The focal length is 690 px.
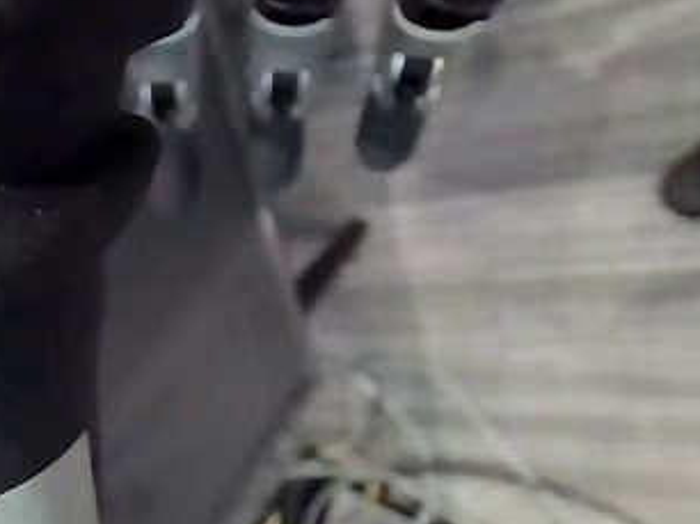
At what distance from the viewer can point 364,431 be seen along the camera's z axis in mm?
947

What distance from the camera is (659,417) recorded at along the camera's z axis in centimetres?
78.9

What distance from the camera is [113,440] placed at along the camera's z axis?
40.7cm

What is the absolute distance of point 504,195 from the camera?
721 mm

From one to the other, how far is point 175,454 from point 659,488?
600 mm

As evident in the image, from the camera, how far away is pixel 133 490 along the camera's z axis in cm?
42.3

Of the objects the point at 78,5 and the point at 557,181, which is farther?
the point at 557,181

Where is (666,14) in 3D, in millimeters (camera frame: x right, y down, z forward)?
(244, -195, 596)

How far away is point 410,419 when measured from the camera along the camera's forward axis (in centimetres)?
90.9

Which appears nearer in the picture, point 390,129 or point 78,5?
point 78,5

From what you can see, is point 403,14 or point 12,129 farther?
point 403,14

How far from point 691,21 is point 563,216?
0.195 metres

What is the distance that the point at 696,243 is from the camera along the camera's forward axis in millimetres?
682

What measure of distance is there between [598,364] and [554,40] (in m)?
0.344

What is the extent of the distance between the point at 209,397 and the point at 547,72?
16.13 inches

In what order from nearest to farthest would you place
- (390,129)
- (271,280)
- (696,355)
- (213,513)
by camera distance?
1. (390,129)
2. (213,513)
3. (271,280)
4. (696,355)

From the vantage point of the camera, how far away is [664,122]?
638mm

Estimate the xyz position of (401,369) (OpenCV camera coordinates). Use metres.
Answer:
(0.061, 0.134, 0.877)

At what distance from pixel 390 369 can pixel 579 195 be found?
1.040ft

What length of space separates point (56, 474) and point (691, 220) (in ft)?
2.261

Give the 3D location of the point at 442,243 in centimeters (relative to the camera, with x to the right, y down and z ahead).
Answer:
(9.6, -1.9, 77.1)

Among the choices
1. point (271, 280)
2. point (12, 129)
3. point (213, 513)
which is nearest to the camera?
point (12, 129)

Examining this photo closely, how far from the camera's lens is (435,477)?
94.2cm
